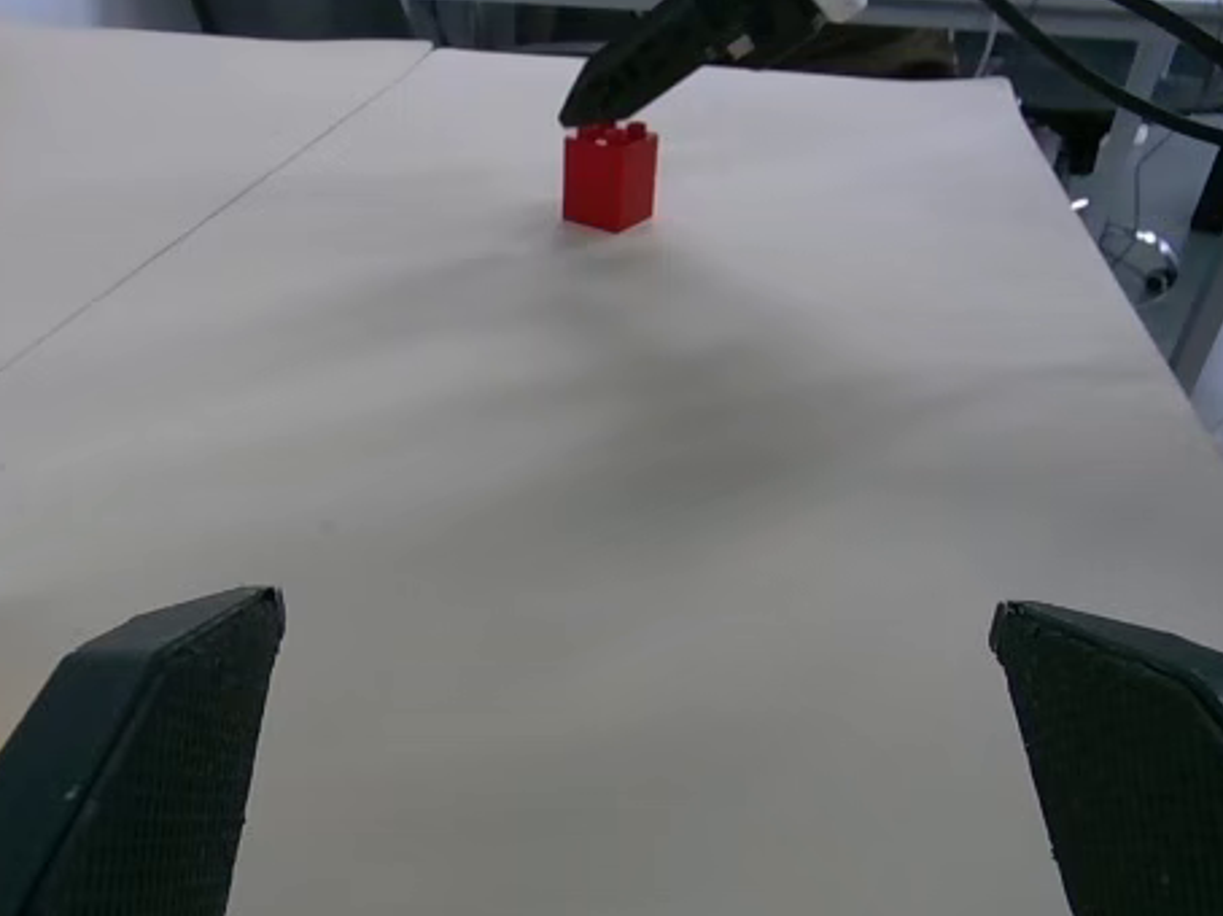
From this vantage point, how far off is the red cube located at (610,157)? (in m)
0.454 metres.
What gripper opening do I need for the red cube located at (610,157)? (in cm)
4.1 centimetres.
